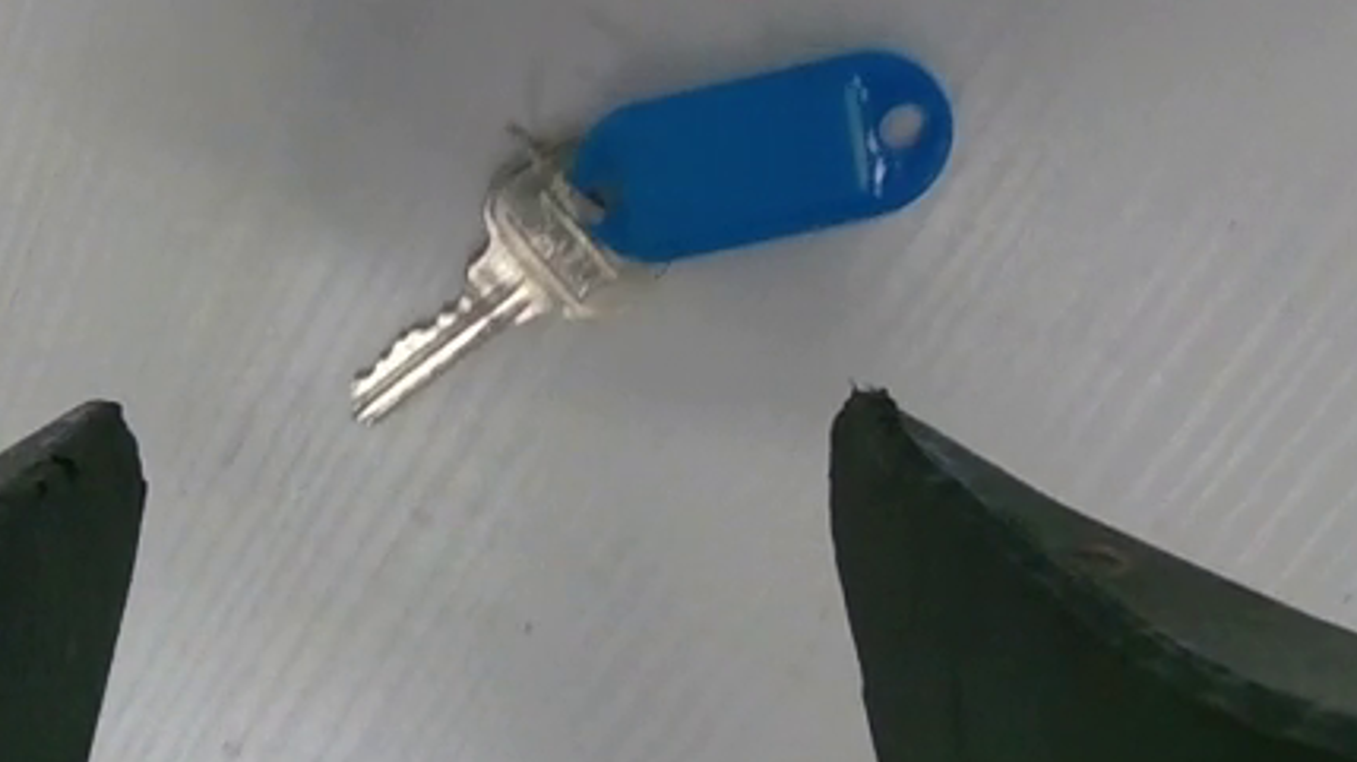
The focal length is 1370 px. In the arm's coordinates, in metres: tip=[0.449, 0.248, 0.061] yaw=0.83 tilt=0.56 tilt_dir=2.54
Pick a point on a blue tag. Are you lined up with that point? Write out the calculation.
Blue tag: at (782, 153)
Where the gripper would land: (509, 300)
Gap right in the image ≈ 0.035 m
Gap up in the image ≈ 0.023 m
Image right, in the arm's axes = (cos(yaw), sin(yaw)) = (cos(0.83), sin(0.83)) = (0.675, 0.738)
Image up, in the arm's axes = (-sin(yaw), cos(yaw)) = (-0.738, 0.675)
Move = gap right × image right + gap up × image up = 0.035 × (0.675, 0.738) + 0.023 × (-0.738, 0.675) = (0.007, 0.041) m
Goal = tip + move = (0.449, 0.248) + (0.007, 0.041) = (0.456, 0.289) m
Length of the move = √(0.007² + 0.041²) = 0.042 m
Lined up (within 0.02 m)? 0.042 ≥ 0.02, so no
